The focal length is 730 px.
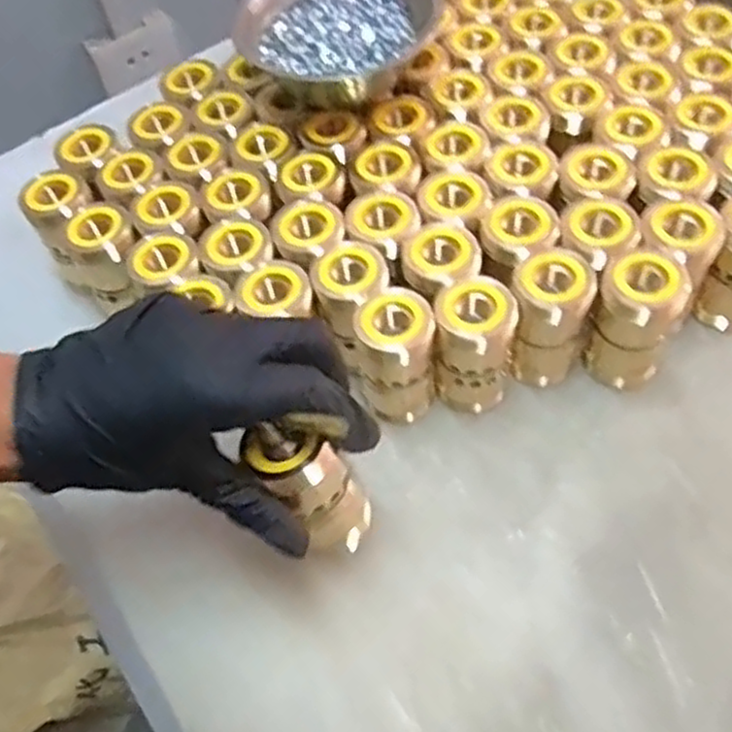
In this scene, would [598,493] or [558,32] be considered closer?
[598,493]

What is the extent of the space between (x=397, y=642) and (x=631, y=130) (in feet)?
1.053

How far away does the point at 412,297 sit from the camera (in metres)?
0.385

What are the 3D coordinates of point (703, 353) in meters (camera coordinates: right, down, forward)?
(0.198, -0.006, 0.434)

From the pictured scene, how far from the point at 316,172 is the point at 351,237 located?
0.059 metres

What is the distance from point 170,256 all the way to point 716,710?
1.183 feet

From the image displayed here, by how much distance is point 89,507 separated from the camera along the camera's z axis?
0.386 metres

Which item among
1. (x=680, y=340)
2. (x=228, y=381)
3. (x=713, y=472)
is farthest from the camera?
(x=680, y=340)

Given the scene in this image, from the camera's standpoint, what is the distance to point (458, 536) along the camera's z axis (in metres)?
0.378

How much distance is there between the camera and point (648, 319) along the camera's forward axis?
1.254ft

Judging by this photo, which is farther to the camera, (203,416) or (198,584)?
(198,584)

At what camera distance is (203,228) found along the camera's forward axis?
0.438 meters

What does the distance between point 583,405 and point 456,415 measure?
0.073 m

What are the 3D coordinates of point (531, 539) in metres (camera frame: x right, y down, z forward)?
(0.086, 0.090, 0.374)

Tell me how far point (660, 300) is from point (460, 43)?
244 millimetres

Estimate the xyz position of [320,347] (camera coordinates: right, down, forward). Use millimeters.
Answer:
(-19, -7, 303)

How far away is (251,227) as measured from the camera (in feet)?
1.398

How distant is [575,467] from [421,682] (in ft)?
0.473

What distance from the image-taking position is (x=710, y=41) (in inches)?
19.55

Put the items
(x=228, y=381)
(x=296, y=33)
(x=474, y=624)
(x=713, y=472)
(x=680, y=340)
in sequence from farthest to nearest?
1. (x=296, y=33)
2. (x=680, y=340)
3. (x=713, y=472)
4. (x=474, y=624)
5. (x=228, y=381)

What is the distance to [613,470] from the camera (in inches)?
15.47

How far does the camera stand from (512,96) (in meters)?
0.470

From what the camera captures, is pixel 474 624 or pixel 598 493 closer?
pixel 474 624
